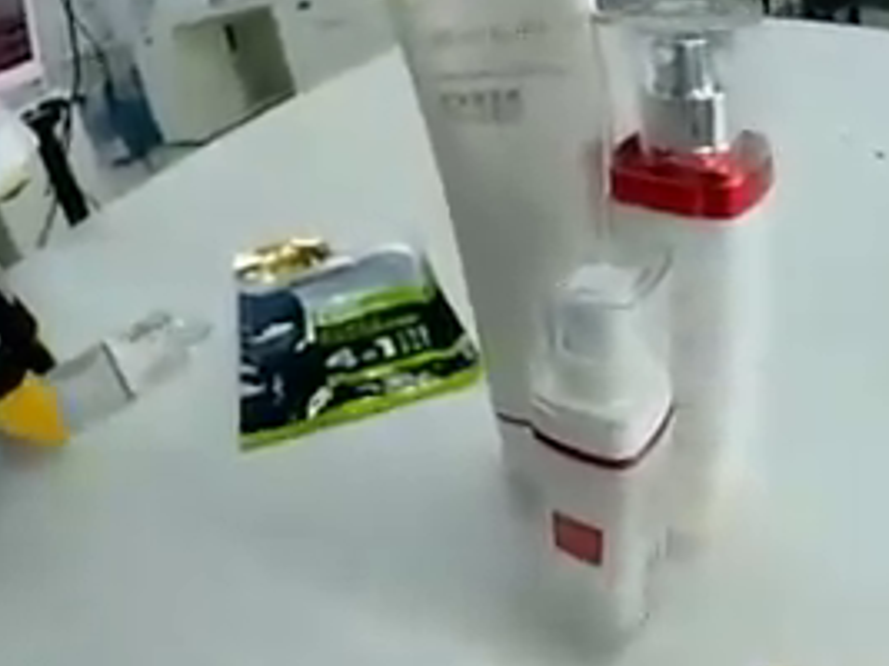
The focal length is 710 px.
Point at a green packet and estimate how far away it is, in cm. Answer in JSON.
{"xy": [344, 334], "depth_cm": 37.2}
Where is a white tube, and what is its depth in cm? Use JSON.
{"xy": [491, 11], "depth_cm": 16.3}
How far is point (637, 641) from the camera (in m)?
0.197
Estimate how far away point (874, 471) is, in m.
0.213
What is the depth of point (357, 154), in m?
0.630
